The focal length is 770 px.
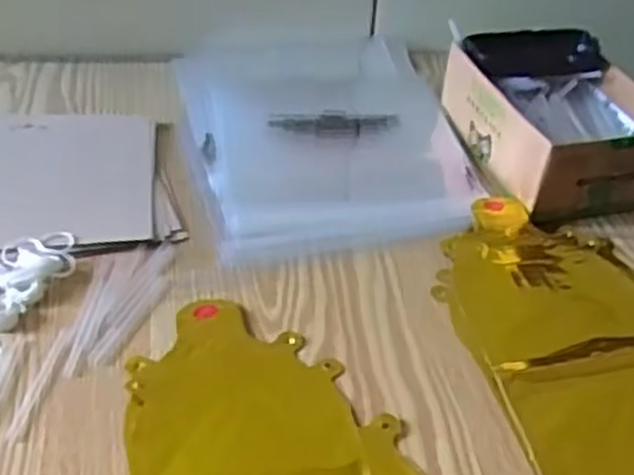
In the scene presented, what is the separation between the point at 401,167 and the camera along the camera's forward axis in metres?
0.645

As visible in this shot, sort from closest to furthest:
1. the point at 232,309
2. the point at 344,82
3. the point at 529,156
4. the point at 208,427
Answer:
the point at 208,427 < the point at 232,309 < the point at 529,156 < the point at 344,82

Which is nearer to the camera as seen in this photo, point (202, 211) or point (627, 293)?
point (627, 293)

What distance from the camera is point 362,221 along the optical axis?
59.1cm

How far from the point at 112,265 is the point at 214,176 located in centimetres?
12.4

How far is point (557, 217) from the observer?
23.42 inches

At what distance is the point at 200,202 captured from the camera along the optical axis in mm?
591

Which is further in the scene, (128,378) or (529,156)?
(529,156)

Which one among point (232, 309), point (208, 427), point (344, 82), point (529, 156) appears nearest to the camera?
point (208, 427)

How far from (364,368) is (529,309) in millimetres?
126

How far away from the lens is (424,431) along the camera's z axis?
43.5 centimetres

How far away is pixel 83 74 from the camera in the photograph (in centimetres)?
75.1

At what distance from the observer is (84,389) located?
0.447 metres

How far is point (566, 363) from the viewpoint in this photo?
476mm

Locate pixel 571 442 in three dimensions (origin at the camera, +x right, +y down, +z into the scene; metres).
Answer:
(0.144, 0.116, 0.433)

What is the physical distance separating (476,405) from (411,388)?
3.9 centimetres

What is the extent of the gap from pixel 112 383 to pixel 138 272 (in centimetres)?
10.0

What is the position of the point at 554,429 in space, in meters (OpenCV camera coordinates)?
(0.136, 0.110, 0.439)

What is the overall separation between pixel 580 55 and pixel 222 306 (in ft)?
1.333

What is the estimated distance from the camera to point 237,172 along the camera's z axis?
62.6cm

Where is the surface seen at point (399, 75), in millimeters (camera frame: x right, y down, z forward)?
(85, -167, 793)

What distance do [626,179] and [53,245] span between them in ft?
1.419

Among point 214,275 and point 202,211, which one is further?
point 202,211
